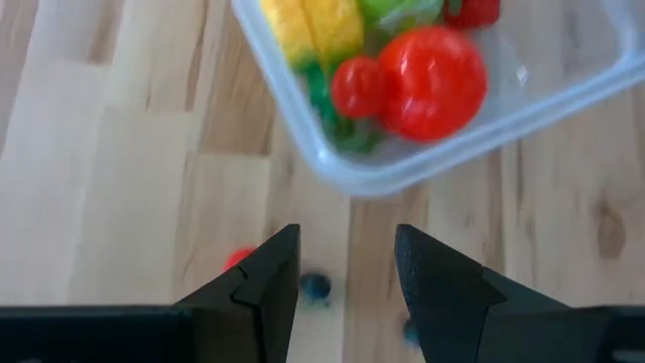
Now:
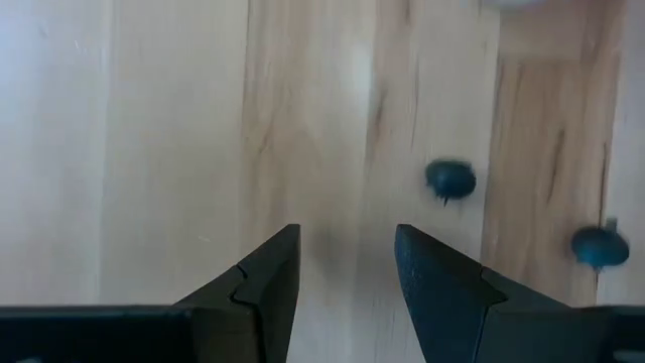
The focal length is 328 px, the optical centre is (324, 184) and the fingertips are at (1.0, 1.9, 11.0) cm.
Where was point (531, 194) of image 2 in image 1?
[377, 290]
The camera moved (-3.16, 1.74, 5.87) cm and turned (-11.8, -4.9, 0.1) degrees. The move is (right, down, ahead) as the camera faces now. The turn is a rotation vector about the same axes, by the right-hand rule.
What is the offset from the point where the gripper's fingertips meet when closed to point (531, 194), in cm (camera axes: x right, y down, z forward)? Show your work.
Same point in image 1: (377, 290)
Lens distortion: small
Without the rotation = (377, 290) rotated by (11.8, 4.9, -0.1) degrees = (403, 220)
Disparity in x = 403 - 531 = -128 px
Pixels from centre = 403 - 324 = 79 px
Depth = (focal length · move right - pixels from centre · move ahead) / disparity = (328 · (-3.16) - 79 · 5.87) / (-128) = (-1036.48 - 463.73) / (-128) = -1500.21 / (-128) = 11.7 cm
Right of the camera = (x - centre x) · depth / focal length = (531 - 324) · 11.7 / 328 = 7.4 cm
Down from the camera = (y - centre y) · depth / focal length = (194 - 184) · 11.7 / 328 = 0.4 cm
Offset = (right, down, depth) - fingertips = (7.4, 0.4, 11.7) - (1.0, 1.9, 11.0) = (6.4, -1.5, 0.7) cm
If I closed now, would that point be between the fingertips? no
